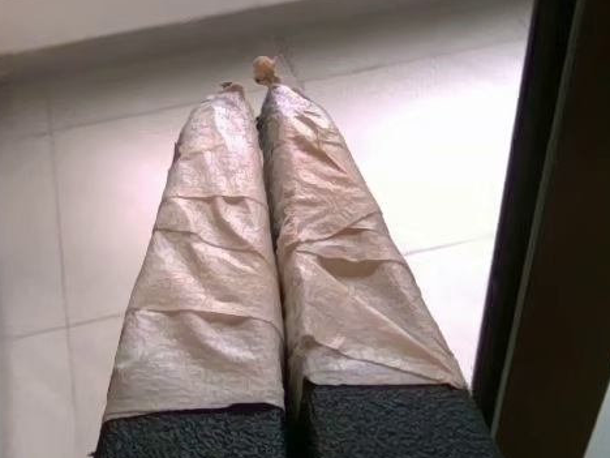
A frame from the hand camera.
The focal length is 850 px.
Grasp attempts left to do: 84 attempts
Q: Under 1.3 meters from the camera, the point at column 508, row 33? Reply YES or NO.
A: NO
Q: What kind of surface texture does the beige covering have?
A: Wrinkled and creased
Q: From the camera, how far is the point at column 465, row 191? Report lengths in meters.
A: Along the camera's viewing axis, the point at column 465, row 191 is 1.71 meters out.
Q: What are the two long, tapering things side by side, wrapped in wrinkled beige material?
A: Gripper fingers
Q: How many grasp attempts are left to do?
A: There are 84 grasp attempts left to do.
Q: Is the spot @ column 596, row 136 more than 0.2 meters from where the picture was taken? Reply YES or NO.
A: YES
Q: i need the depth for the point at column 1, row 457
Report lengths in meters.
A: The point at column 1, row 457 is at a depth of 1.32 meters.
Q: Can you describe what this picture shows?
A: Two tapering gripper fingers wrapped in creased beige material point out over a pale tiled floor, with a dark vertical edge on the right.
